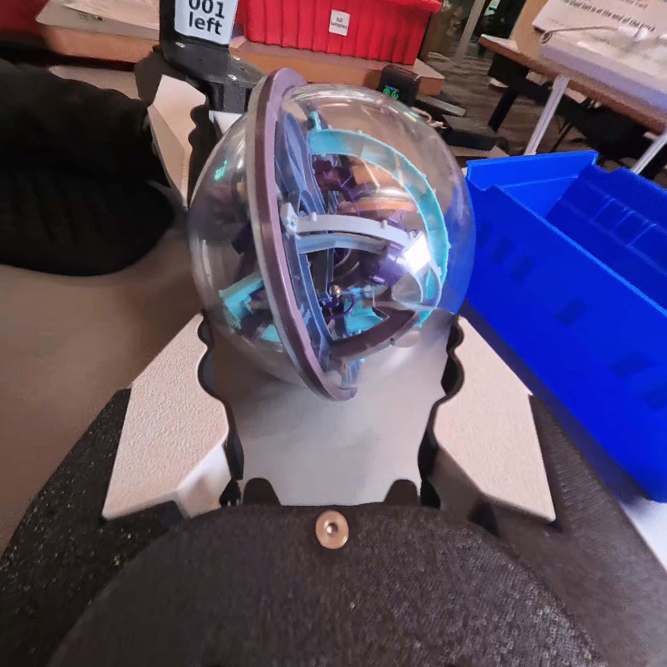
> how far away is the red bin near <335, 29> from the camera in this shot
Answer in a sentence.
The estimated depth of the red bin near <335, 29> from the camera is 22.3 inches.
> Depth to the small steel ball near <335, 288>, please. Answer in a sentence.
The z-distance from the camera to the small steel ball near <335, 288> is 4.4 inches.
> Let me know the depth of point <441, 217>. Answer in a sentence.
The depth of point <441, 217> is 4.5 inches.
